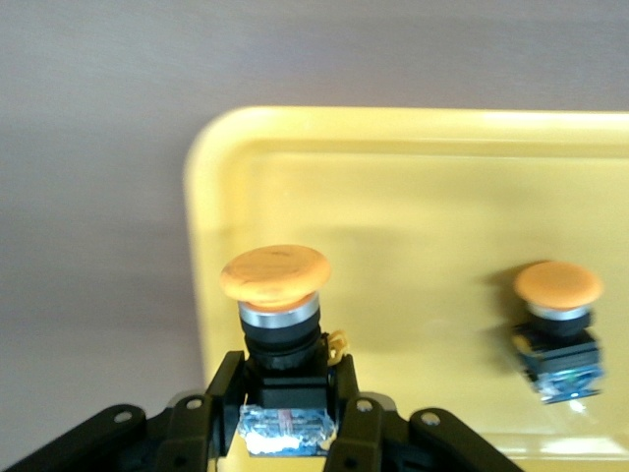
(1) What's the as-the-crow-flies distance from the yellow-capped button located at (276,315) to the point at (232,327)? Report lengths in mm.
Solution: The segment joining the yellow-capped button located at (276,315) and the point at (232,327) has a length of 93 millimetres.
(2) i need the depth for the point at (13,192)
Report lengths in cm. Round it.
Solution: Looking through the camera, the point at (13,192) is about 21 centimetres away.
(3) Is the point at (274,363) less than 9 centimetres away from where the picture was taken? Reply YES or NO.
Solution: NO
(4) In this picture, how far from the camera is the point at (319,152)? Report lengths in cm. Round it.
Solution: From the lens, the point at (319,152) is about 20 centimetres away.
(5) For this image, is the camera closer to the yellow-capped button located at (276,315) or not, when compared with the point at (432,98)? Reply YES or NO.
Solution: YES
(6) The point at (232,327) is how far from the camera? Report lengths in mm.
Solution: The distance from the camera to the point at (232,327) is 216 millimetres.
